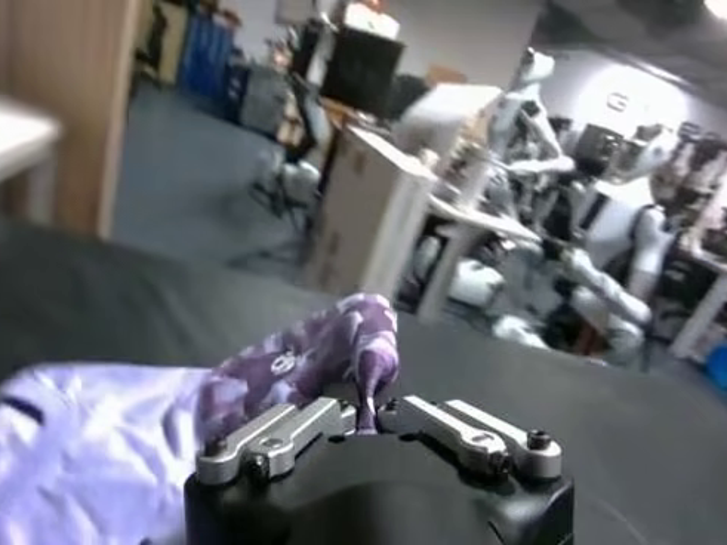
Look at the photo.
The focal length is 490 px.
[request] What's the depth of the surface at (x=707, y=233) in this frame? Round it.
[reply] 4.1 meters
[request] Determine the distance from the surface at (x=613, y=490) to the surface at (x=375, y=151). Round it.
[reply] 1.2 meters
[request] Is the surface at (x=613, y=490) at a shallower depth than the surface at (x=436, y=101)?
[reply] yes
[request] Along the viewing direction, how far away is the surface at (x=12, y=261)? Round it.
[reply] 0.5 meters
[request] What's the camera depth reading for the surface at (x=384, y=22)? Round it.
[reply] 7.2 meters
[request] In terms of distance to the camera, which is greater: the surface at (x=375, y=151) or the surface at (x=610, y=55)?
[reply] the surface at (x=610, y=55)
[request] How far apart, point to point, are the surface at (x=12, y=261) and the surface at (x=707, y=233)? Round it.
[reply] 4.8 meters
